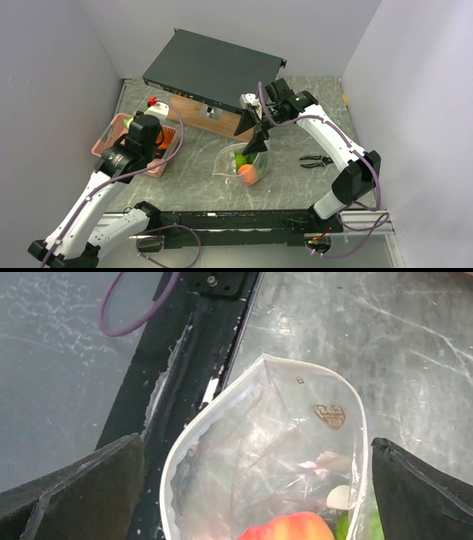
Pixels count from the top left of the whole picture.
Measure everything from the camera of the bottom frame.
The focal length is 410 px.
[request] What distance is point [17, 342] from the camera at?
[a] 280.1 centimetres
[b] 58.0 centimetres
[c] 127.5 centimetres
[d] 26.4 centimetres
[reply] b
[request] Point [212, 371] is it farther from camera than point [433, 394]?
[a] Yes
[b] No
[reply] a
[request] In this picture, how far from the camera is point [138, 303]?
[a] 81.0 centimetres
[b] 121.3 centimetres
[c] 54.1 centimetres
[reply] c
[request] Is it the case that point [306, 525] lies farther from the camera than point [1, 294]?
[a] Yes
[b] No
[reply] b
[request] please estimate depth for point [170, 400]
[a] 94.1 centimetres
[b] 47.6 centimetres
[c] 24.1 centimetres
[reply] b
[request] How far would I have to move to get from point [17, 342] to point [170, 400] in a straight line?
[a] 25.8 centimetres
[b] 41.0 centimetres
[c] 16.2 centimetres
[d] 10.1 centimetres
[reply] a
